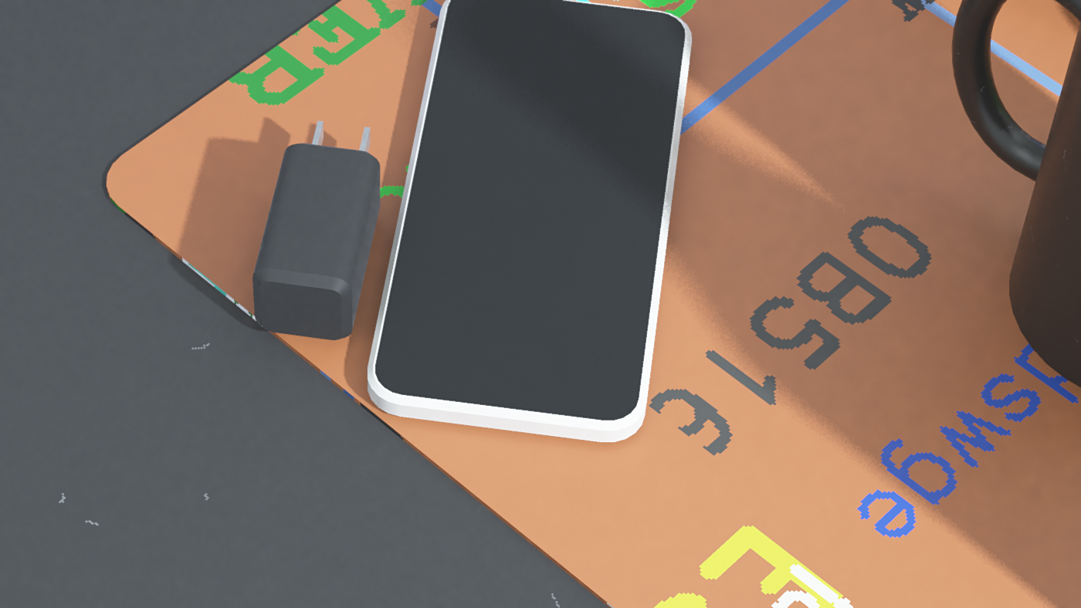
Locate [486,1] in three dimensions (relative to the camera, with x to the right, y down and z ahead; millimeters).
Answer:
(-15, -85, 793)

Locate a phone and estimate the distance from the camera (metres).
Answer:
(534, 220), 0.744 metres

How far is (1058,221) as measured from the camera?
70.1 centimetres

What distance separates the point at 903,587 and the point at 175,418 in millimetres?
187

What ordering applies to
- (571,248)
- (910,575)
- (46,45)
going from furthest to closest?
(46,45)
(571,248)
(910,575)

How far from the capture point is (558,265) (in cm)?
73.5

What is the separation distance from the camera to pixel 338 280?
707 mm

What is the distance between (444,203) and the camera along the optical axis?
746 mm

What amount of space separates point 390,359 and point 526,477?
4.7 centimetres

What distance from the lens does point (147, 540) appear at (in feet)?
2.259

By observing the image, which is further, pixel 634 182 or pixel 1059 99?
pixel 634 182

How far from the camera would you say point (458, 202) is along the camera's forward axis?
0.747 meters

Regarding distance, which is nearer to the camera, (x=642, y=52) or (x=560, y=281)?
(x=560, y=281)

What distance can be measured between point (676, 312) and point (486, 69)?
0.093 m

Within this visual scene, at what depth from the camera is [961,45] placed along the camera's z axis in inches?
28.67

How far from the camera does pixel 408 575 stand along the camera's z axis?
0.686 meters

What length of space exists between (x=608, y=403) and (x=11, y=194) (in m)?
0.174

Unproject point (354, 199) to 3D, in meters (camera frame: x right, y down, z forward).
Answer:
(-0.048, -0.027, 0.723)
